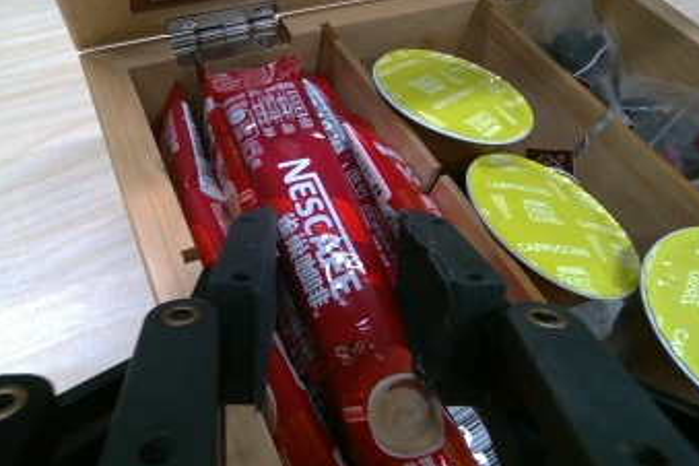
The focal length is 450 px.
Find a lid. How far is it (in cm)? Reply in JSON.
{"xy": [545, 219], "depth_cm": 11.9}
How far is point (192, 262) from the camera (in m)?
0.100
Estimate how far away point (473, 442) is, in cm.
8.0
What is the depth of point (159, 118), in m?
0.144
